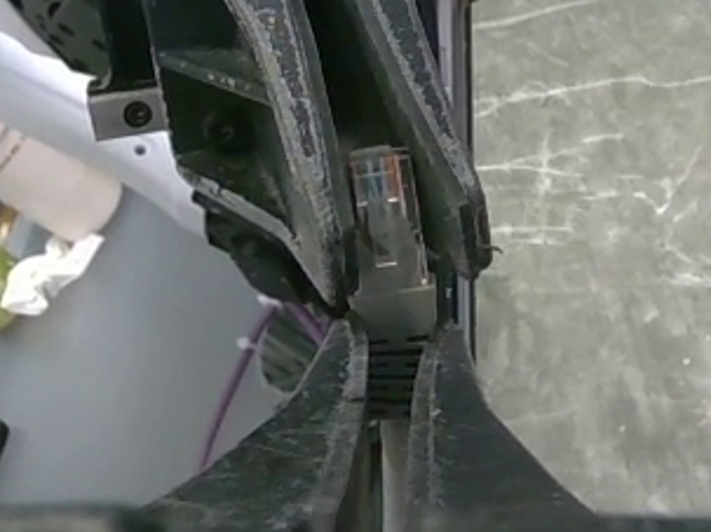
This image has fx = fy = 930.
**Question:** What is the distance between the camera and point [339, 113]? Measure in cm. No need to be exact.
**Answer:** Point [339, 113] appears at a camera distance of 14 centimetres.

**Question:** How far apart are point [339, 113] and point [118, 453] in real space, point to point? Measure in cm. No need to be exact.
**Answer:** The estimated distance from point [118, 453] to point [339, 113] is 58 centimetres.

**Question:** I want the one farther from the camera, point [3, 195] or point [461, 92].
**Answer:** Looking at point [3, 195] and point [461, 92], the one further back is point [3, 195].

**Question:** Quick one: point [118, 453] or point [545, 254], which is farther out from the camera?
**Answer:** In terms of distance to the camera, between point [545, 254] and point [118, 453] the larger belongs to point [118, 453].

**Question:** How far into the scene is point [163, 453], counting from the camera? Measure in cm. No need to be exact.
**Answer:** From the lens, point [163, 453] is about 64 centimetres away.

